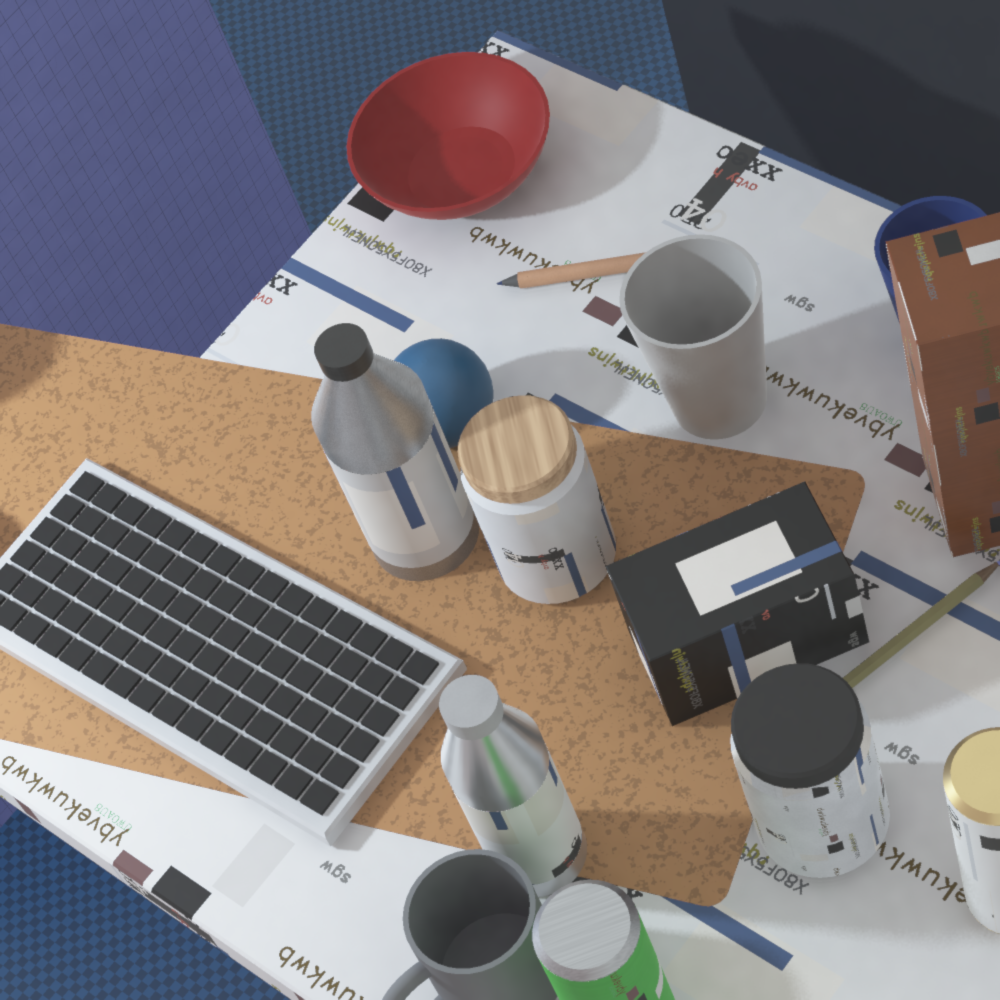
<question>Looking at this photo, what's the depth of the bottle located at x=509, y=784, in m? A rough figure will do. Reply in plain English.</question>
<answer>About 1.4 metres from the camera.</answer>
<question>what depth is the spot at pixel x=782, y=70 at
Report lengths in m. A rough figure will do. Reply in plain English.</question>
<answer>The camera is 2.0 metres from the spot at pixel x=782, y=70.</answer>
<question>distance from camera to the cup located at x=697, y=309, in m? A rough figure will do. Reply in plain English.</question>
<answer>It's roughly 1.6 metres from the lens.</answer>
<question>Estimate the camera's range to the jar located at x=536, y=499. Report lengths in m. A rough figure will do. Reply in plain English.</question>
<answer>About 1.5 metres from the camera.</answer>
<question>What is the depth value of the box located at x=739, y=601, in m? A rough figure will do. Reply in plain English.</question>
<answer>It's roughly 1.5 metres from the lens.</answer>
<question>Between the box located at x=739, y=601 and the bottle located at x=509, y=784, how far is it, in m? A rough figure will do. Reply in plain English.</question>
<answer>The distance is about 0.2 metres.</answer>
<question>Say the depth of the spot at pixel x=186, y=677. Report lengths in m. A rough figure will do. Reply in plain English.</question>
<answer>1.6 metres from the camera.</answer>
